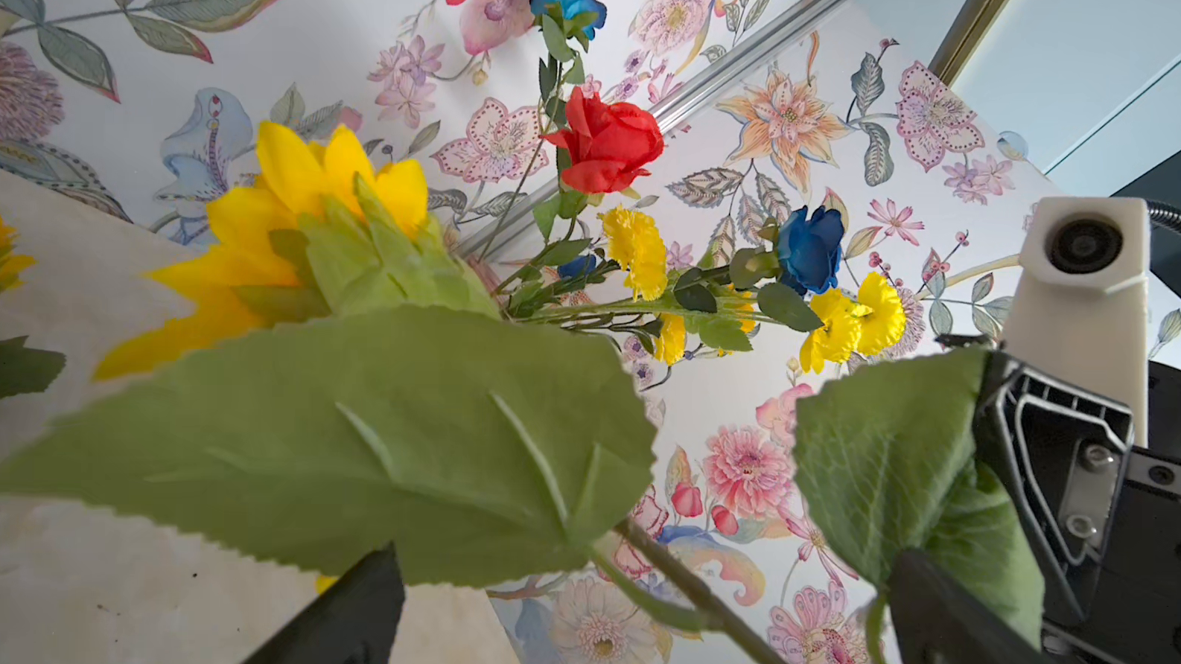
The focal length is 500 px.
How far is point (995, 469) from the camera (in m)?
0.12
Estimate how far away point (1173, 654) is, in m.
0.13
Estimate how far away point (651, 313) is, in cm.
47.2
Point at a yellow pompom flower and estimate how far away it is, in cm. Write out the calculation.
Pixel: (635, 243)
Edge pixels: (617, 207), (657, 297)
Span in pixels = sqrt((657 - 617)^2 + (297 - 207)^2) = 98 px
True span ≈ 7.5 cm
Distance from the camera = focal length * true span / span in pixels = 500 * 7.5 / 98 = 38.3 cm
